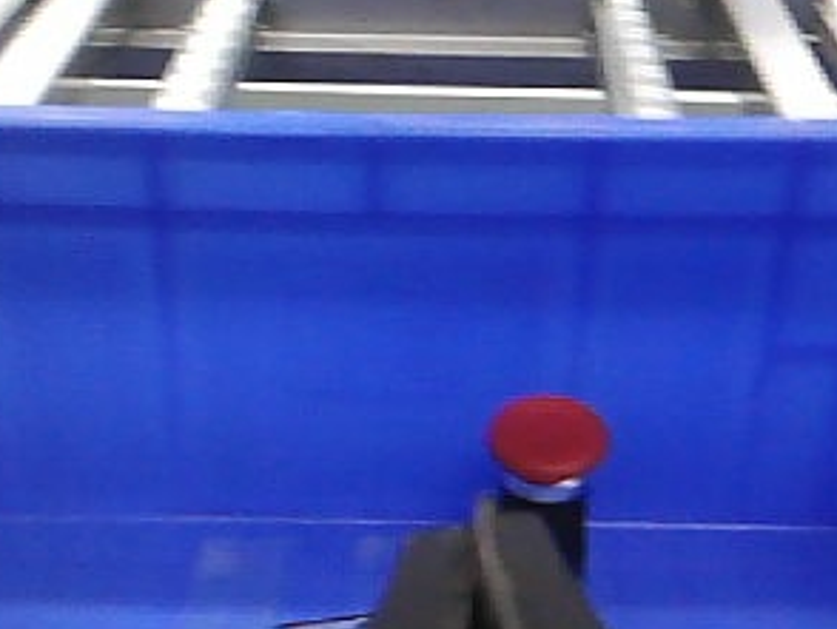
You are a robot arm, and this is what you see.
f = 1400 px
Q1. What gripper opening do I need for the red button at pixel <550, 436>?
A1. Looks like 0.037 m.

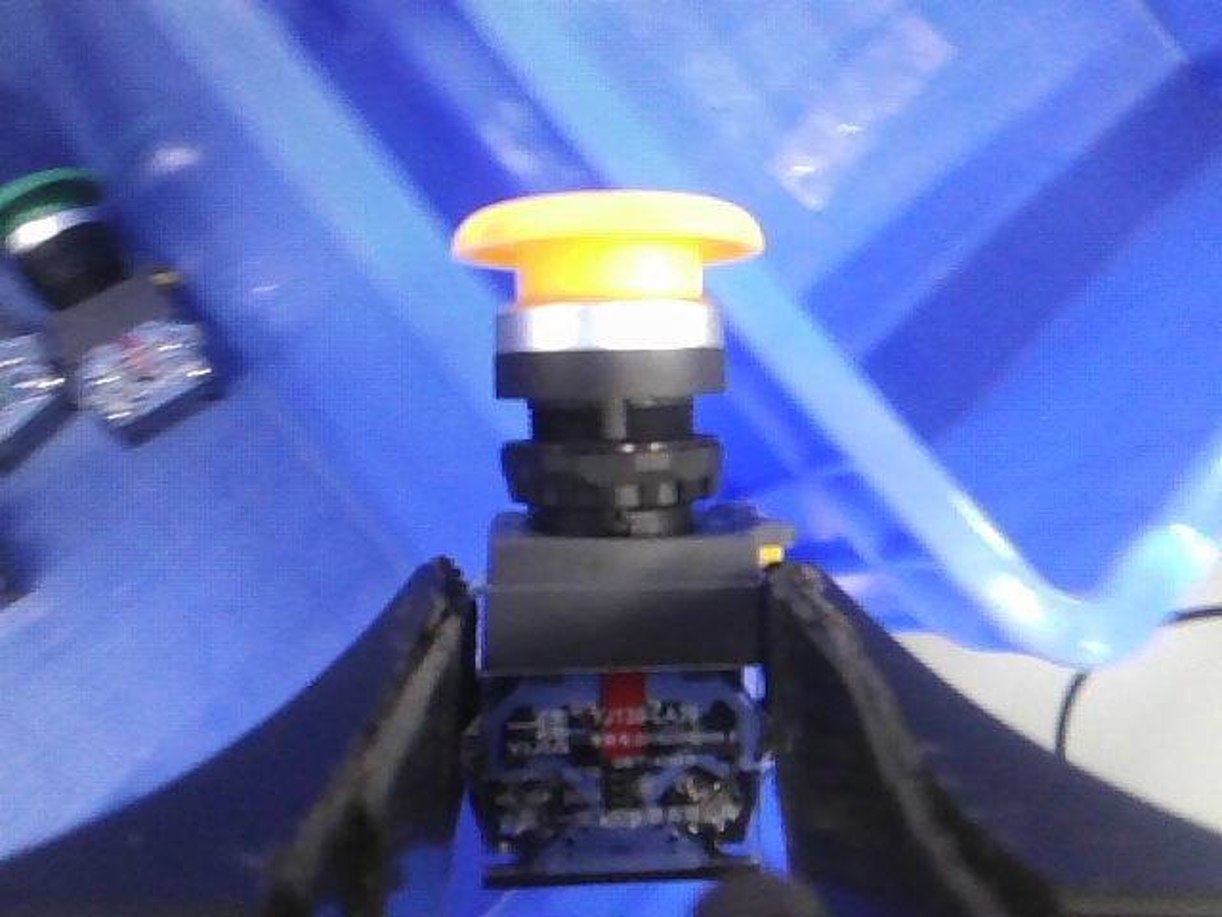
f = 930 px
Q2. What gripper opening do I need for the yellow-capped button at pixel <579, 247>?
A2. Looks like 0.011 m.

